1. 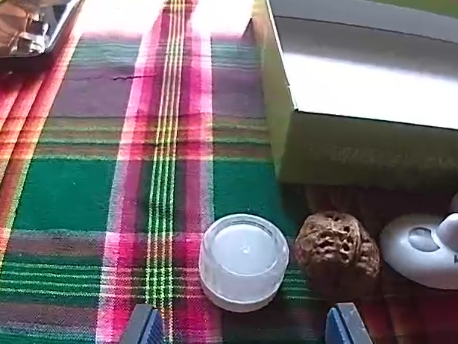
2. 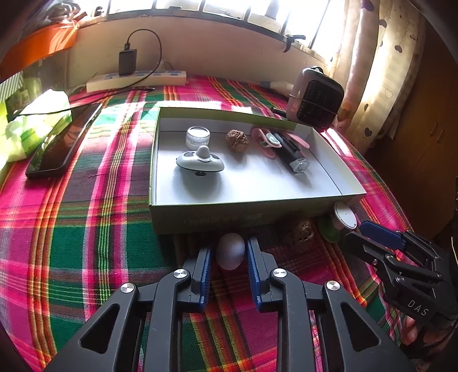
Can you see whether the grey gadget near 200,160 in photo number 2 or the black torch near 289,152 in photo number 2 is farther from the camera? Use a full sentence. Comparing how far the grey gadget near 200,160 in photo number 2 and the black torch near 289,152 in photo number 2 are from the camera, the farther is the black torch.
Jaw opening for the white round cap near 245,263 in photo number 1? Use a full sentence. The real width of the white round cap near 245,263 in photo number 1 is roughly 2.7 cm.
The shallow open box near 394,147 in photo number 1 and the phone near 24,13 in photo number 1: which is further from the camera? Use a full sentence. Of the shallow open box near 394,147 in photo number 1 and the phone near 24,13 in photo number 1, the more distant from the viewpoint is the phone.
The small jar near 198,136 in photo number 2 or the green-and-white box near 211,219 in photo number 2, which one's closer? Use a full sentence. Looking at the green-and-white box near 211,219 in photo number 2 and the small jar near 198,136 in photo number 2, the camera sits closer to the green-and-white box.
